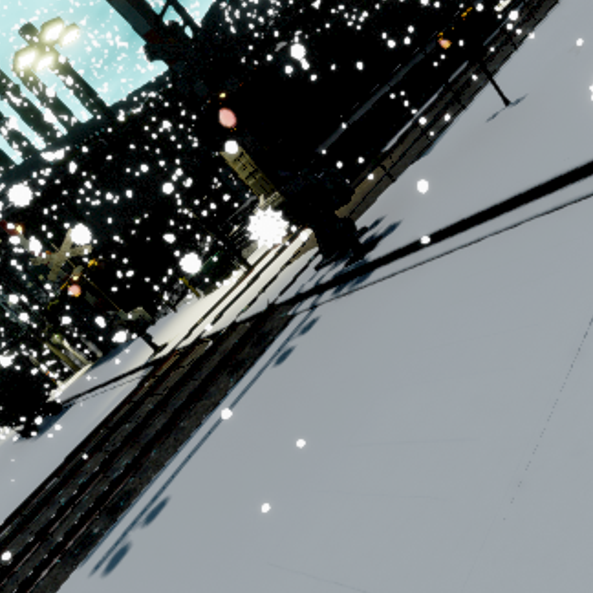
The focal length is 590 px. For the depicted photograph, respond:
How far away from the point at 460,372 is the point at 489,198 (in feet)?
12.0

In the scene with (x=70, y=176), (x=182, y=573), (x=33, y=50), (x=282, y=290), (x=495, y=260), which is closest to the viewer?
(x=182, y=573)

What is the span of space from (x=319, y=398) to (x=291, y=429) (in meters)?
0.56

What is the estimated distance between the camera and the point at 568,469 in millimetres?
3642

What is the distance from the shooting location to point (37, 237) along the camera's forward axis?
107 ft

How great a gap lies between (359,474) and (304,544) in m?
0.80

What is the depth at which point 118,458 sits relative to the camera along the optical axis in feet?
43.1

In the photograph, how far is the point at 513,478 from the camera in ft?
12.9

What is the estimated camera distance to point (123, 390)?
22.1 meters

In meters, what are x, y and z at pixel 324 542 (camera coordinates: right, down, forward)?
(0.26, 2.15, 4.99)

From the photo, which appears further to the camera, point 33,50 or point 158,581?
point 33,50

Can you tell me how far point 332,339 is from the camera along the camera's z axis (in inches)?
368

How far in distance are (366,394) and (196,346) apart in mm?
11422

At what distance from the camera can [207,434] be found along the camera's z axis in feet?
33.0

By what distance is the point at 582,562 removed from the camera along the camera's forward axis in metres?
3.04

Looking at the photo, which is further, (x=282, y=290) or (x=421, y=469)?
(x=282, y=290)

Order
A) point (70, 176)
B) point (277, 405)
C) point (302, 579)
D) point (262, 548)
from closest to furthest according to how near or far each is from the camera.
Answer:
1. point (302, 579)
2. point (262, 548)
3. point (277, 405)
4. point (70, 176)

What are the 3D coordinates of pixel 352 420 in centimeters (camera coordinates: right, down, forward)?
(65, 141, 653)

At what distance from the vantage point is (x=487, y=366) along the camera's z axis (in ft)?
17.5

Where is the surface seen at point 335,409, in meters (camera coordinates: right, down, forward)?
(0.50, 1.39, 7.09)

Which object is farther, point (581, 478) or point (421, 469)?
point (421, 469)

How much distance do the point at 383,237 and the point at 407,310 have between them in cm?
345

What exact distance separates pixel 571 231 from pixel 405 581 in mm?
4266
